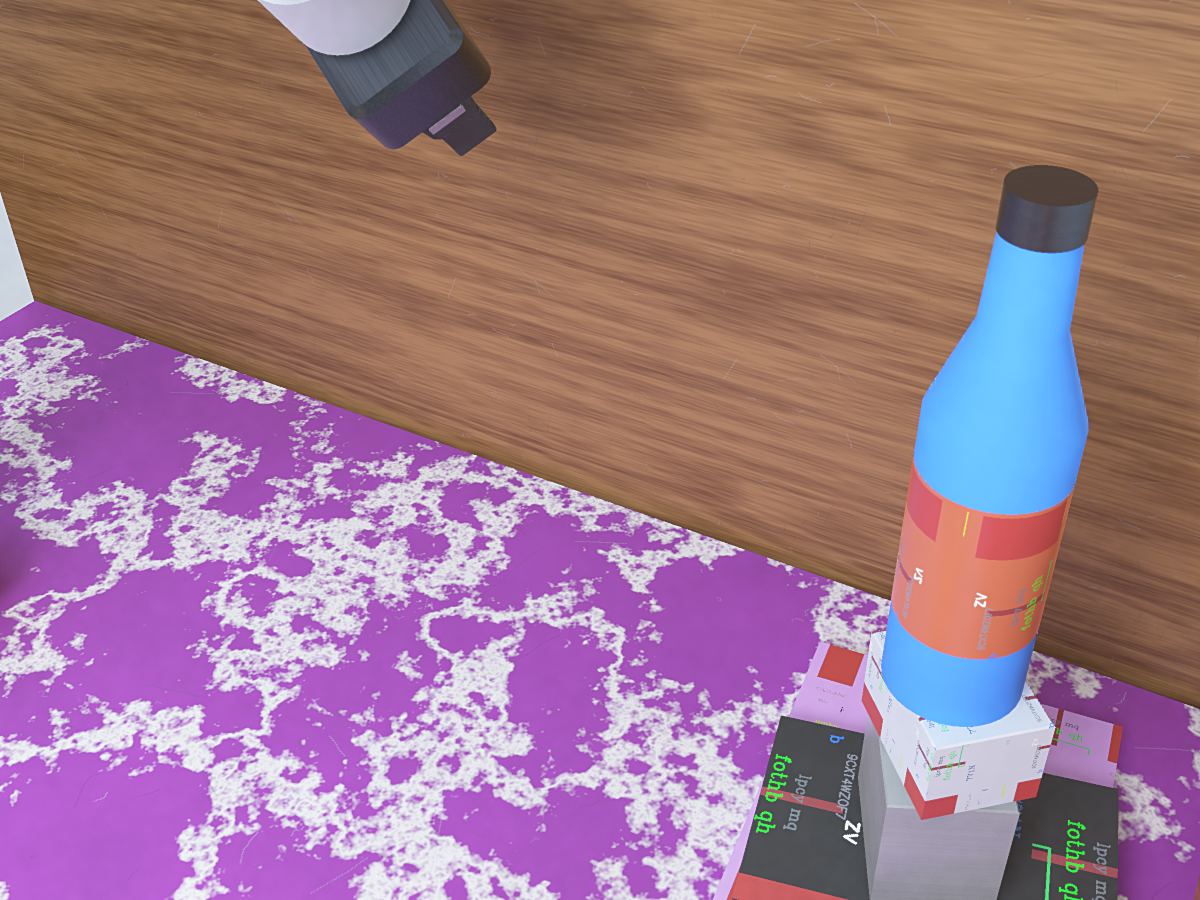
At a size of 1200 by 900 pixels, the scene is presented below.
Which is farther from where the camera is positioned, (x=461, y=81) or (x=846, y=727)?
(x=846, y=727)

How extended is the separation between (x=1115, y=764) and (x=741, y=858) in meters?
0.206

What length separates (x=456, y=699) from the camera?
2.505ft

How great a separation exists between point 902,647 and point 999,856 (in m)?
0.122

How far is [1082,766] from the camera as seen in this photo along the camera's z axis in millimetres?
707

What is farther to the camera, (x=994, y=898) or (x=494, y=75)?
(x=494, y=75)

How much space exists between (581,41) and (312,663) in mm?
380

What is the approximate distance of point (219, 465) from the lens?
93.7 centimetres

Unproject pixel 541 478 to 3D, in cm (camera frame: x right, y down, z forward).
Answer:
(-4.0, 1.9, 92.0)

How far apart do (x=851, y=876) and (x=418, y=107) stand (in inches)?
15.92

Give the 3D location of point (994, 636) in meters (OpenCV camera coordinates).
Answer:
(0.154, 0.073, 0.532)

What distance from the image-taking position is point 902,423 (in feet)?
2.476

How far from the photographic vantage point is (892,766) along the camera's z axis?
607 mm

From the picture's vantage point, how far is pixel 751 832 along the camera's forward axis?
0.665m

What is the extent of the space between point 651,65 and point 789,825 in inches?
15.47

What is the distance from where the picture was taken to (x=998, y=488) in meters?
0.487

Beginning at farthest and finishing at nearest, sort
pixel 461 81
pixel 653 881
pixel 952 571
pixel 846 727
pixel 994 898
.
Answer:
pixel 846 727 → pixel 653 881 → pixel 994 898 → pixel 461 81 → pixel 952 571

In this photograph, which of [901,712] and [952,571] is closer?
[952,571]

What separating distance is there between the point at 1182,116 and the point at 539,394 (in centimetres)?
43.0

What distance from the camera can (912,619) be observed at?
546 mm

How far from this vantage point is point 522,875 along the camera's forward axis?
671 mm

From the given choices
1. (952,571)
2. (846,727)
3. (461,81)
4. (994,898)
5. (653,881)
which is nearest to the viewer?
(952,571)

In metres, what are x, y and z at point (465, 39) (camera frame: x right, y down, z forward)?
(-0.056, -0.170, 0.564)
